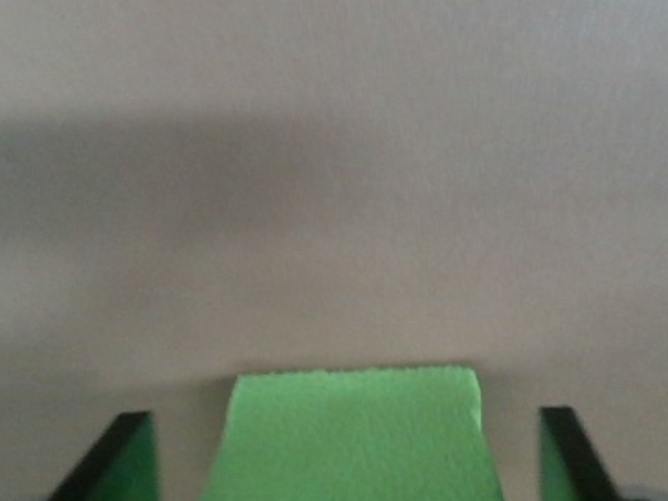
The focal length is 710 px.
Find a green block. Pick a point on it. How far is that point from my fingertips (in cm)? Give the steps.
Where the fingertips would meet: at (350, 422), depth: about 16.4 cm
Green block: at (353, 487), depth: about 14.0 cm
Ahead = object depth - fingertip depth = 14.0 - 16.4 = -2.4 cm
Right of the fingertips: about 0.2 cm
Down from the fingertips: about 0.4 cm
Total distance = sqrt(ahead^2 + right^2 + down^2) = sqrt((-2.4)^2 + 0.2^2 + 0.4^2) = 2.4 cm
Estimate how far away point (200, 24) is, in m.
0.16
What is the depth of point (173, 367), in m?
0.18
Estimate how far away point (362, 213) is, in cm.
17.3
